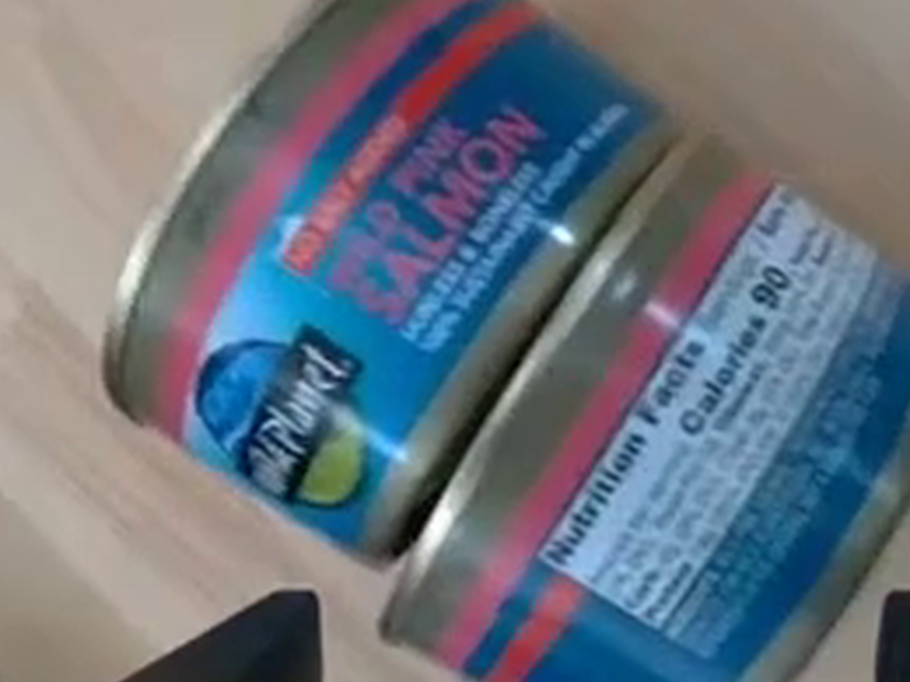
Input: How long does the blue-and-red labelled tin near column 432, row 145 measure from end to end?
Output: The length of the blue-and-red labelled tin near column 432, row 145 is about 7.2cm.
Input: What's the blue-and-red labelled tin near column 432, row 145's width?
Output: The blue-and-red labelled tin near column 432, row 145 measures 4.4cm across.
